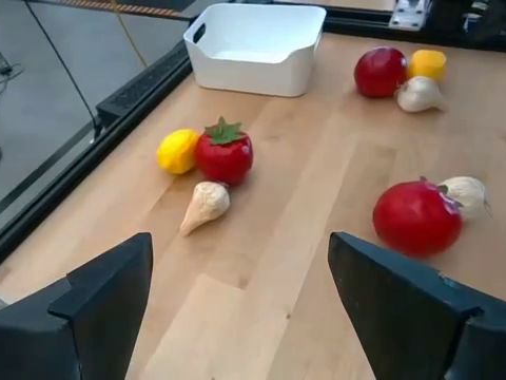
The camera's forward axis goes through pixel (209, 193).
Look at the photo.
What is the camera-relative position of the garlic bulb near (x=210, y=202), in cm, with the axes x forward, y left, z up?
(35.8, -0.1, -0.9)

